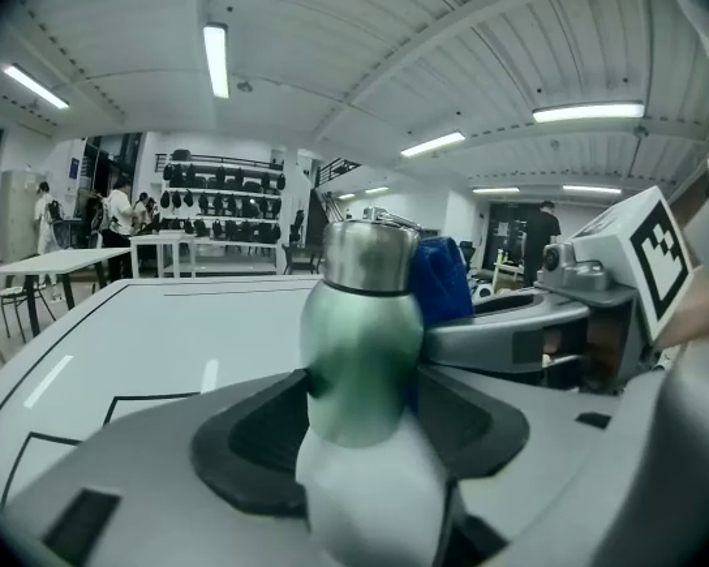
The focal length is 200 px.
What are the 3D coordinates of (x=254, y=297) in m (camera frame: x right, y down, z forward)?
(-0.187, 0.028, 0.348)

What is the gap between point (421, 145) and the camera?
2.496 meters

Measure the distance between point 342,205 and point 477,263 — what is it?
4.667 m

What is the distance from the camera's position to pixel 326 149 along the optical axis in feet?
11.450

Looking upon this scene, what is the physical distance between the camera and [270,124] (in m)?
2.856

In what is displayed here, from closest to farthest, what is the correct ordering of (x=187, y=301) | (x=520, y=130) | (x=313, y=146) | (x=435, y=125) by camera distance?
(x=187, y=301), (x=520, y=130), (x=435, y=125), (x=313, y=146)

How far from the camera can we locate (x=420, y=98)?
1866mm

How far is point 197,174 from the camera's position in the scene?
7.729 feet

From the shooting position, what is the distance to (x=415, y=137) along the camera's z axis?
2861 mm

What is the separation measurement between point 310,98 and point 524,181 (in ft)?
15.037

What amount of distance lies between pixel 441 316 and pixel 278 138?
4340mm

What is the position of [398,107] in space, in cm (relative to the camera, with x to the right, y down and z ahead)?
(60.9, -249.8, 214.6)

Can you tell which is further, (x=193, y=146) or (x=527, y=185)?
(x=193, y=146)

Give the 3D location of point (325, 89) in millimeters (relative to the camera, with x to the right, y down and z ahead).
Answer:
(-416, -2587, 1922)

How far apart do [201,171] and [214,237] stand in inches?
42.90

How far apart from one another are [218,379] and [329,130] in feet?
12.539

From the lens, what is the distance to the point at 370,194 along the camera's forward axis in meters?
5.546

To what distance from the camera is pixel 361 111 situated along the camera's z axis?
216.0 cm

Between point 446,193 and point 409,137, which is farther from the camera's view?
point 446,193

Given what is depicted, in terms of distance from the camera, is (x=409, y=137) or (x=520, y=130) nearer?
(x=520, y=130)

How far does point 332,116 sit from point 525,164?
12.408ft

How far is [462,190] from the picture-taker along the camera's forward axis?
167.28 inches

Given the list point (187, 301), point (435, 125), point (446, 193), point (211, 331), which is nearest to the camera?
point (211, 331)
